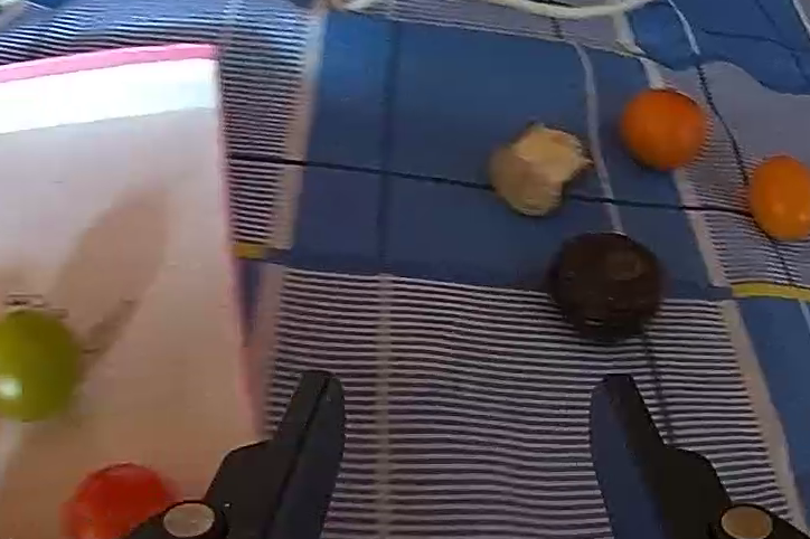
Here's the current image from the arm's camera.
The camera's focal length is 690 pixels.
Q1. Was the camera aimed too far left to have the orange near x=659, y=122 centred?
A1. yes

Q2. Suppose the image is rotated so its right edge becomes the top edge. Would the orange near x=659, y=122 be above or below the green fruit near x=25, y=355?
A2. above

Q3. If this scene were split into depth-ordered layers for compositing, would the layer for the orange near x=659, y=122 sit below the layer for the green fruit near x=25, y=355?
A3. yes

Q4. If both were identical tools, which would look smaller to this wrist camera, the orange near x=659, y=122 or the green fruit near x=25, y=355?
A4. the orange

